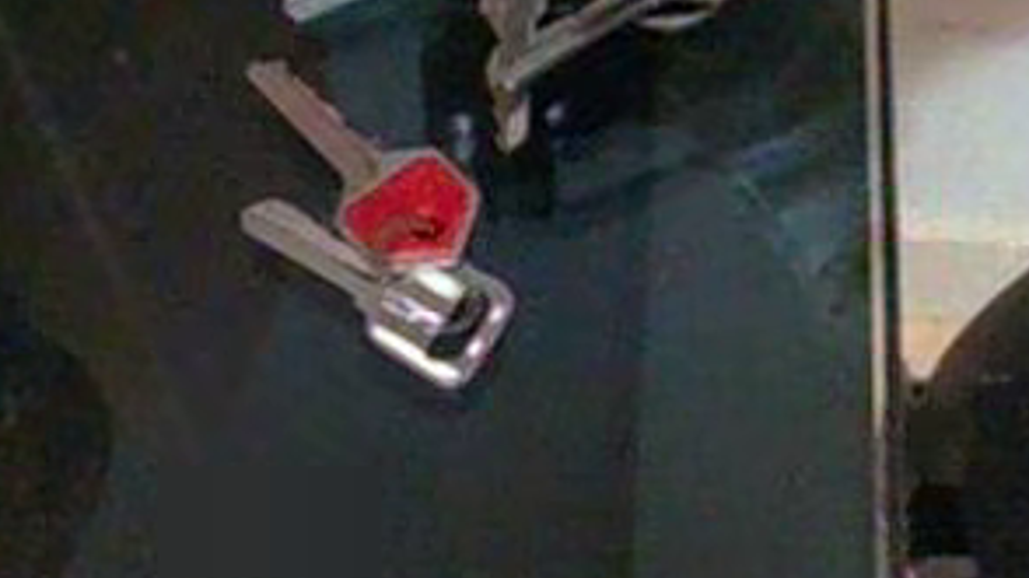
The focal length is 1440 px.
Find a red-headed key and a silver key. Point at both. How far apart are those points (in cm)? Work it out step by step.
Red-headed key: pixel (407, 208), depth ≈ 23.4 cm
Silver key: pixel (439, 317), depth ≈ 22.7 cm
Difference across the image ≈ 1.8 cm
Depth difference = 23.4 - 22.7 = 0.7 cm
Total distance = sqrt(difference across the image^2 + depth difference^2) = sqrt(1.8^2 + 0.7^2) = 1.9 cm
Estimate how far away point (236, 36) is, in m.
0.251
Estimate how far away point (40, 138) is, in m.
0.243
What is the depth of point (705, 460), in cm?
22.2
